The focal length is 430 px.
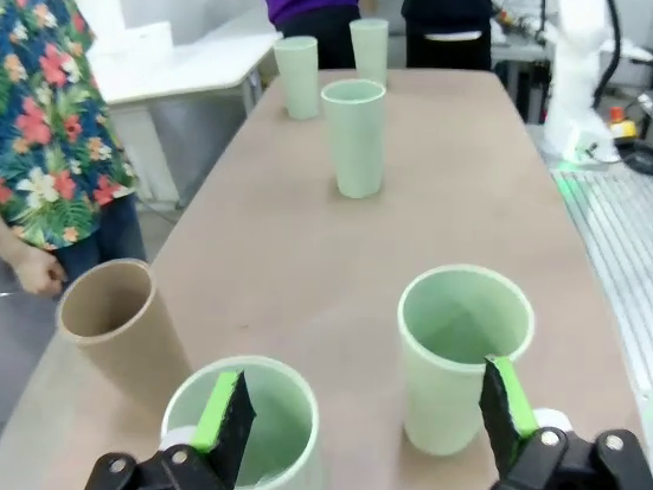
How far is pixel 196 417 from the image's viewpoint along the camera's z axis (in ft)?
0.78

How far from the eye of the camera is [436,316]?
1.015ft

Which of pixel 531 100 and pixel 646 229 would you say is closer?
pixel 646 229

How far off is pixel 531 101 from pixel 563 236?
177.1cm

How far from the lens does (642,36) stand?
9.548 ft

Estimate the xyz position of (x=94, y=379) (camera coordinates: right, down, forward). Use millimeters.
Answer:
(-266, 154, 429)

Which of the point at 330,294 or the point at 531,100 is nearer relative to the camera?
the point at 330,294

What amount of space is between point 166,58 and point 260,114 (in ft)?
2.85

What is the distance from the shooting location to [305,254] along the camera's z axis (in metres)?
0.56

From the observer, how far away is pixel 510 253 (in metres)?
0.53

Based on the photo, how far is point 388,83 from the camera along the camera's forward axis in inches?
40.20

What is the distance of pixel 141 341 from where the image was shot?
11.44 inches

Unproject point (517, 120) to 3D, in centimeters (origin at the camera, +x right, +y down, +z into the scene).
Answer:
(40.5, -26.4, 82.7)

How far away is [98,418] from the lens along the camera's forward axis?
1.277ft

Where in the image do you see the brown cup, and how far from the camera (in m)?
(117, 335), 0.272 m

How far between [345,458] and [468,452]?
0.362 feet

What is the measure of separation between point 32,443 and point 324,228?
151.0 centimetres

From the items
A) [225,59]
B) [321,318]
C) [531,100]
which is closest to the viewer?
[321,318]
